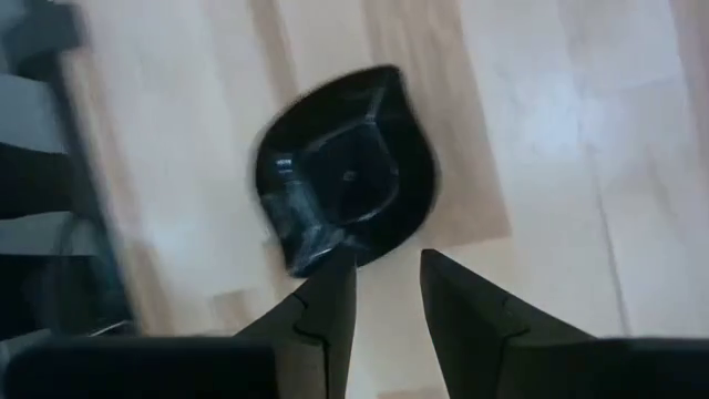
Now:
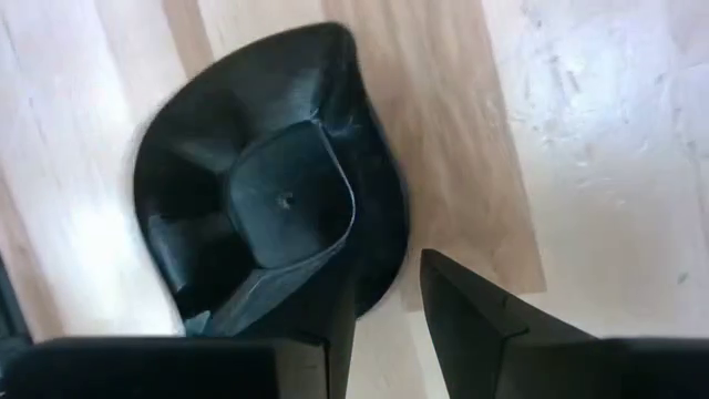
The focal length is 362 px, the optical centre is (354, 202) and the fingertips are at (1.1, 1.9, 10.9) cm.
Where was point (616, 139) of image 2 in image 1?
[548, 146]
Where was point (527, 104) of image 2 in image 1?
[498, 123]
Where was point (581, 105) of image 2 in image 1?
[528, 125]
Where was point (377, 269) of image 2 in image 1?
[400, 231]
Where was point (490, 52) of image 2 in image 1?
[476, 91]
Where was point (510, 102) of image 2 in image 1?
[488, 122]
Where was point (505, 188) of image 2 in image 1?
[485, 171]
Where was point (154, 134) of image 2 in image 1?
[268, 136]
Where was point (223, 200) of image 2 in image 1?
[306, 172]
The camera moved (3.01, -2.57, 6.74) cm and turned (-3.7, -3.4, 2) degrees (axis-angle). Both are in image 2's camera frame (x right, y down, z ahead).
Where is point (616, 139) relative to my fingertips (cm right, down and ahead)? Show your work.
Match in image 1: (548, 146)
Lens distortion: small
Corrected for the turn = (548, 146) rotated by (3.7, 3.4, -2) degrees = (577, 112)
Parallax in x = 577 - 616 = -39 px
Pixels from centre = 577 - 354 = 223 px
Depth = (focal length * move right - pixels from centre * move ahead) / parallax = (362 * 3.01 - 223 * 6.74) / (-39) = (1089.62 - 1503.02) / (-39) = -413.4 / (-39) = 10.6 cm
Right of the camera = (x - centre x) * depth / focal length = (616 - 354) * 10.6 / 362 = 7.7 cm
Down from the camera = (y - centre y) * depth / focal length = (139 - 202) * 10.6 / 362 = -1.8 cm
Offset = (right, down, depth) - fingertips = (7.7, -1.8, 10.6) - (1.1, 1.9, 10.9) = (6.6, -3.7, -0.3) cm
Between the fingers? no
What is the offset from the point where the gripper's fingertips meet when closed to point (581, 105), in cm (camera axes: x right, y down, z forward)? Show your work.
Match in image 1: (528, 125)
Lens distortion: small
Corrected for the turn = (528, 125) rotated by (3.7, 3.4, -2) degrees = (555, 91)
Parallax in x = 555 - 581 = -26 px
Pixels from centre = 555 - 354 = 201 px
Depth = (focal length * move right - pixels from centre * move ahead) / parallax = (362 * 3.01 - 201 * 6.74) / (-26) = (1089.62 - 1354.74) / (-26) = -265.12 / (-26) = 10.2 cm
Right of the camera = (x - centre x) * depth / focal length = (581 - 354) * 10.2 / 362 = 6.4 cm
Down from the camera = (y - centre y) * depth / focal length = (105 - 202) * 10.2 / 362 = -2.7 cm
Offset = (right, down, depth) - fingertips = (6.4, -2.7, 10.2) - (1.1, 1.9, 10.9) = (5.3, -4.6, -0.7) cm
Between the fingers? no
